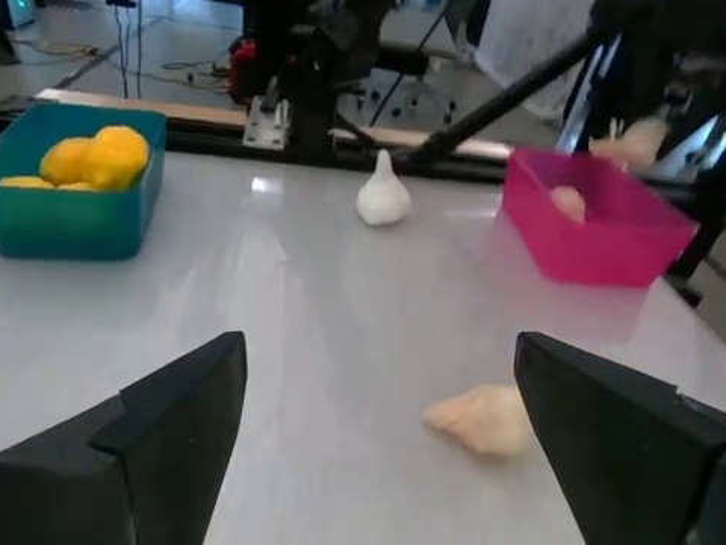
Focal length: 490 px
1. How far away is the pink basket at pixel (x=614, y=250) from the hand's fingertips? Roughly is fine. Answer in a sentence.
I estimate 42 cm.
